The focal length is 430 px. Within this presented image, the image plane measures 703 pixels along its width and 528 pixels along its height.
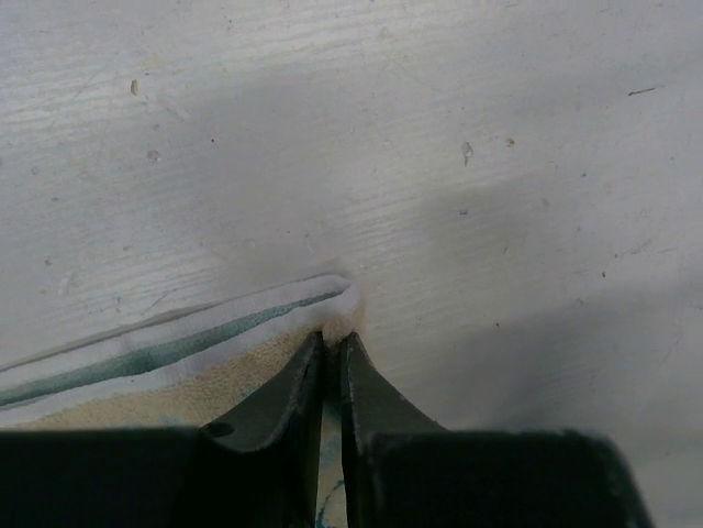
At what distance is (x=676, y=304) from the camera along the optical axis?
0.18 m

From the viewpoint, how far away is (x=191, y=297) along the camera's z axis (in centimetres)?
14.2

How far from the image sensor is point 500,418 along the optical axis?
0.18 metres

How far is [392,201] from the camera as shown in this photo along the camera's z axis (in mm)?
142

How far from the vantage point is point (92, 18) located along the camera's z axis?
0.11 m

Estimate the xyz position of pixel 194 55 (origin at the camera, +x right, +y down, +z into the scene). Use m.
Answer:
(-0.045, -0.059, 0.118)

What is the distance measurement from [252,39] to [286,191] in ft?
0.14

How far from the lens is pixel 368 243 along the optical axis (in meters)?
0.15

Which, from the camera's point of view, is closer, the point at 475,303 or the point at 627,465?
the point at 475,303

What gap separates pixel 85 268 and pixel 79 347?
0.03 metres

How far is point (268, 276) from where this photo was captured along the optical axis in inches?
5.67

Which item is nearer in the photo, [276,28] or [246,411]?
[246,411]

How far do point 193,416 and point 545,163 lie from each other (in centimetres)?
15.1

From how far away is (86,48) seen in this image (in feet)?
0.37

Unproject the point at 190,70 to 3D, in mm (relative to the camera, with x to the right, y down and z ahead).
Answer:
(-47, -55, 119)

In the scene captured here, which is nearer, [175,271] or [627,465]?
[175,271]

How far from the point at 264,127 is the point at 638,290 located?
0.517 feet
